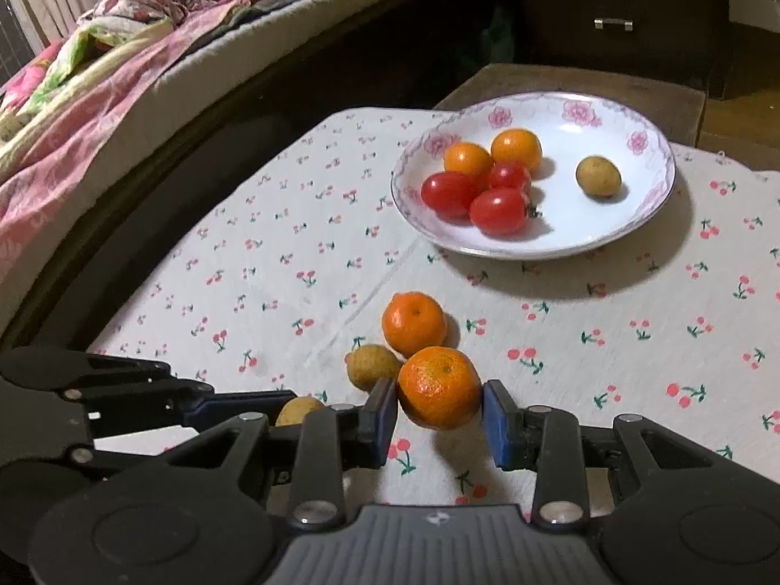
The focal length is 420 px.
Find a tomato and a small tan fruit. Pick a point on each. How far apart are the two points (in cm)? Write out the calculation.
Tomato: pixel (447, 193), depth ≈ 25.1 cm
Small tan fruit: pixel (369, 363), depth ≈ 19.6 cm
Offset across the image ≈ 10.1 cm
Depth offset = 25.1 − 19.6 = 5.5 cm
Straight-line distance = √(offset across the image² + depth offset²) = √(10.1² + 5.5²) = 11.5 cm
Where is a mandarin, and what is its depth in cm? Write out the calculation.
Pixel: (441, 393)
Edge pixels: (440, 347), (440, 429)
Size in pixels = 429 − 347 = 82 px
Physical size ≈ 2.9 cm
Distance from the camera = focal length × physical size ÷ size in pixels = 420 × 2.9 ÷ 82 = 14.9 cm
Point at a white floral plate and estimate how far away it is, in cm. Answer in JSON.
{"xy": [575, 127], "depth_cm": 29.7}
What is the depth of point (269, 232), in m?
0.329
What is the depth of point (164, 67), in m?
0.334
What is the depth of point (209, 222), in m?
0.366
